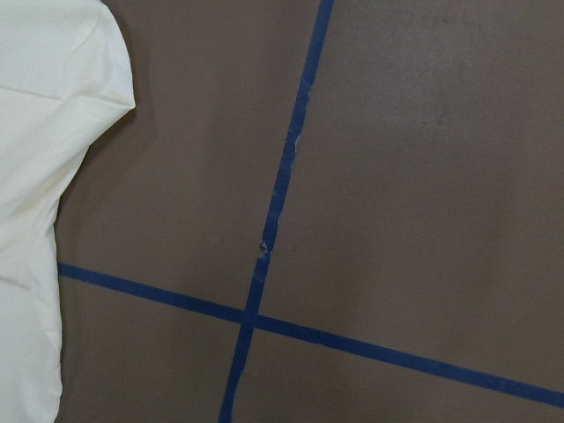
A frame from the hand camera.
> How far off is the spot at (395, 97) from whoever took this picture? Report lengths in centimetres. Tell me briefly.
Looks like 29.9 cm.
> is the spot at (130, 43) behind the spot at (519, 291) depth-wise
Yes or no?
Yes.
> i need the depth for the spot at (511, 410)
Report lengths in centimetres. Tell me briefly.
The camera is 27.8 cm from the spot at (511, 410).
